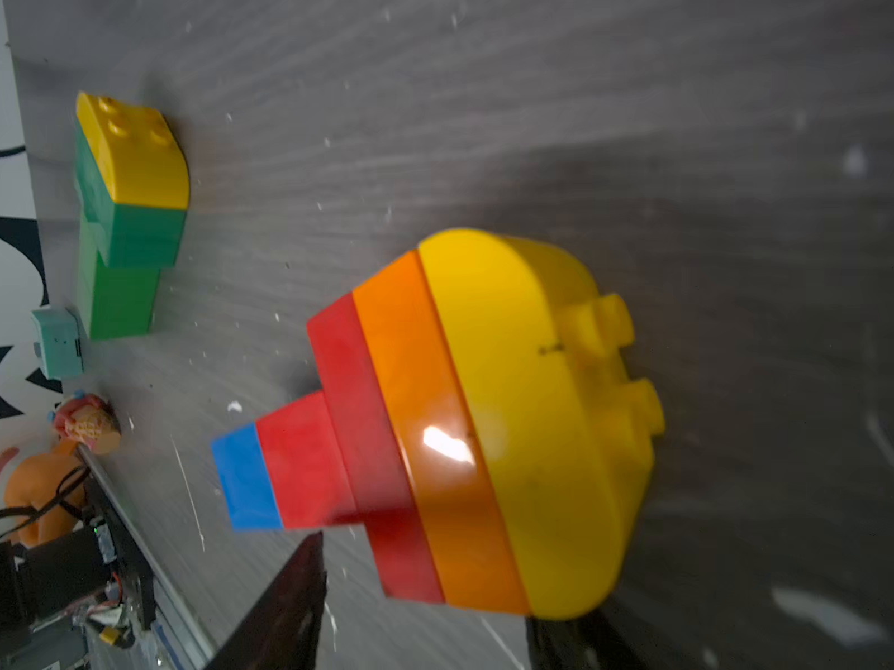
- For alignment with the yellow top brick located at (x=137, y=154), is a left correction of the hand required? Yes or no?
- yes
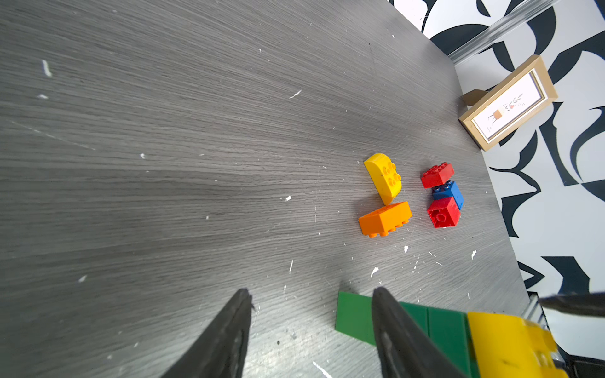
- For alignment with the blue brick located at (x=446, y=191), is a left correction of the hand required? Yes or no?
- no
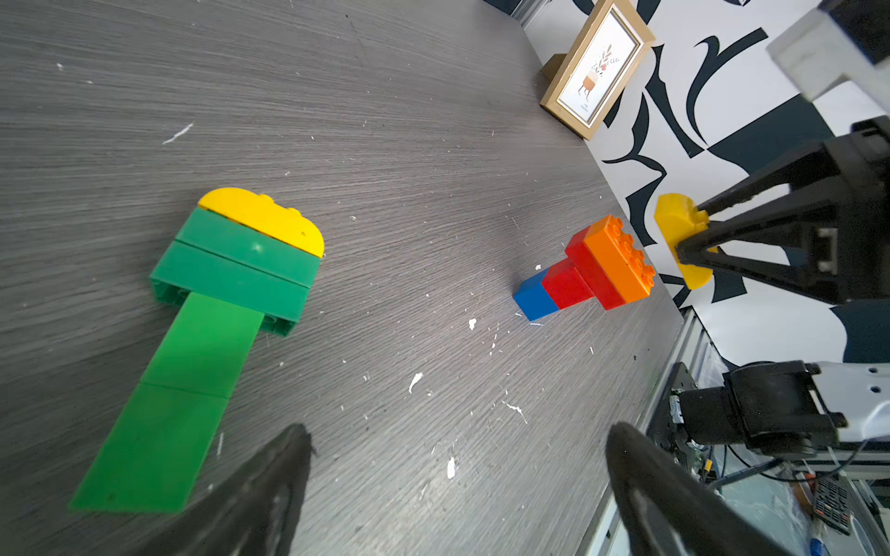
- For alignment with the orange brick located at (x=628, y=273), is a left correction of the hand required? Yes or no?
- no
